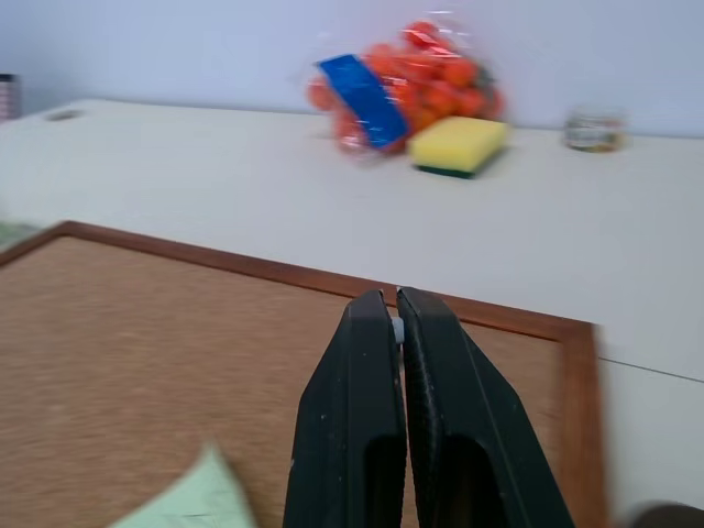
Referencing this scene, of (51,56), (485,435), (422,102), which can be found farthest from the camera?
(51,56)

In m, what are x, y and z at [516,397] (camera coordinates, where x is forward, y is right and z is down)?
(0.066, 0.026, 0.021)

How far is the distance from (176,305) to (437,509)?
0.218 metres

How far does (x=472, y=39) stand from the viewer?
0.503m

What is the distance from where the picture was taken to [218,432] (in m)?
0.179

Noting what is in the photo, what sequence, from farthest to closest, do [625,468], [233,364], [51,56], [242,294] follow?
[51,56], [242,294], [233,364], [625,468]

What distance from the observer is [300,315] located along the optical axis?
0.780ft

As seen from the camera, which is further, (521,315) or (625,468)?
(521,315)

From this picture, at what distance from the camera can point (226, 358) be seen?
215mm

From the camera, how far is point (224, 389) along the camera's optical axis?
0.650 ft

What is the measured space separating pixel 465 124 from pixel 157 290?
336mm

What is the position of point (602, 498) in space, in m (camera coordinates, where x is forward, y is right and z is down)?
(0.144, 0.086, 0.079)

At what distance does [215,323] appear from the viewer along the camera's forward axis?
236 millimetres

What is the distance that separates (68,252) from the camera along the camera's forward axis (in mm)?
316

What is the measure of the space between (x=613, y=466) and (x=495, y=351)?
6.3 centimetres

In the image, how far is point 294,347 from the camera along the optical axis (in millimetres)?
218

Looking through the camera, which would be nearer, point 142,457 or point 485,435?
point 485,435

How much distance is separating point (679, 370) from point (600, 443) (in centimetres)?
7.7

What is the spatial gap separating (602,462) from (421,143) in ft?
1.068

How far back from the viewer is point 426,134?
1.408ft

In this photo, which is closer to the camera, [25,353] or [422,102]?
[25,353]

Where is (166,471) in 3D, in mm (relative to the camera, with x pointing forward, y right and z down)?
(166, -69, 80)

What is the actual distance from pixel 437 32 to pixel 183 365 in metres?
0.481
